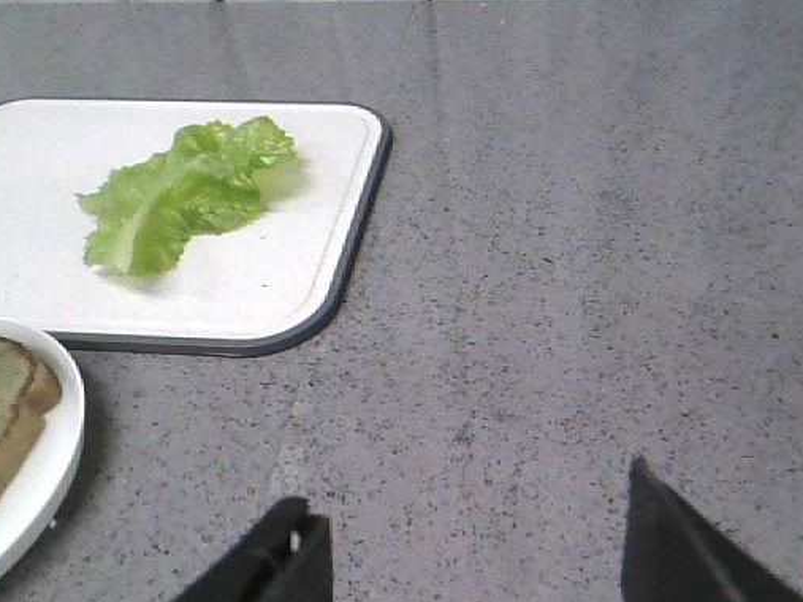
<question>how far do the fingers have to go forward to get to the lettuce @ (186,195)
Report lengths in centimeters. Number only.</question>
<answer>37.2</answer>
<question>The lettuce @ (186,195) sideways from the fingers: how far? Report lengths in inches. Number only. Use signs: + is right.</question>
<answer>-6.7</answer>
